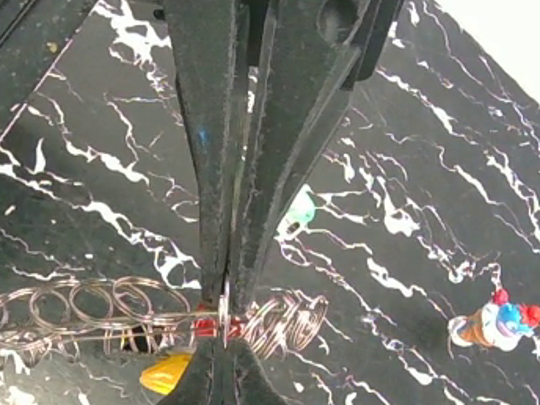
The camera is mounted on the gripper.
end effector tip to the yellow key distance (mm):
240
